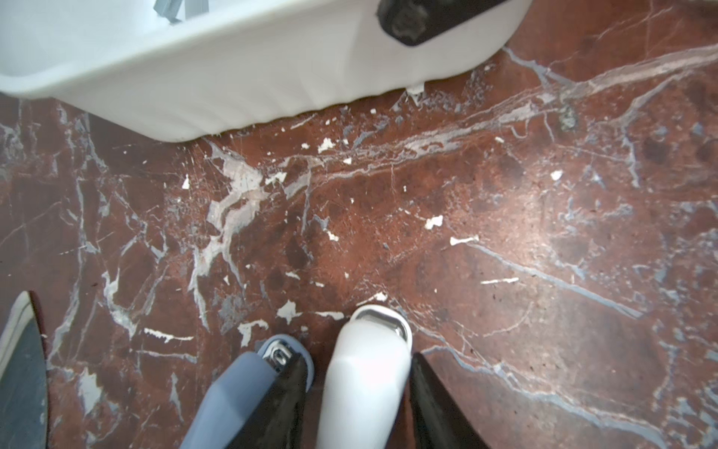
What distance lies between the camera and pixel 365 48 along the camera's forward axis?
91mm

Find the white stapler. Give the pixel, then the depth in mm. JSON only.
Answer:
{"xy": [369, 391], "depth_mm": 72}

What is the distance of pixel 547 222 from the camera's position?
0.11 meters

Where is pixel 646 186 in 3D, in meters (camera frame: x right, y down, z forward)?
(0.119, -0.014, 0.103)

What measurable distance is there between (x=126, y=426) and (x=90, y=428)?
0.079 ft

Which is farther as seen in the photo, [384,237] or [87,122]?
[87,122]

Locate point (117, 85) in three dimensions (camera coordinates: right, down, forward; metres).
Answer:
(-0.091, -0.049, 0.095)

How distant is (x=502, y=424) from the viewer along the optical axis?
10.0cm

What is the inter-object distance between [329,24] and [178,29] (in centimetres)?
4.7

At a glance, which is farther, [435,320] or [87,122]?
[87,122]

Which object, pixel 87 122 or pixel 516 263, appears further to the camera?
pixel 87 122

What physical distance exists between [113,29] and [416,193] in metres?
0.20

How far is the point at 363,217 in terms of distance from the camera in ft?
0.41

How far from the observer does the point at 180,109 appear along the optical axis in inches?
4.51

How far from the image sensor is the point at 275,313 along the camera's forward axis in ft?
0.41

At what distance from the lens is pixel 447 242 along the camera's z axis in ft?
0.38

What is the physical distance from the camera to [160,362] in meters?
0.13

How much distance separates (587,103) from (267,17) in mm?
136
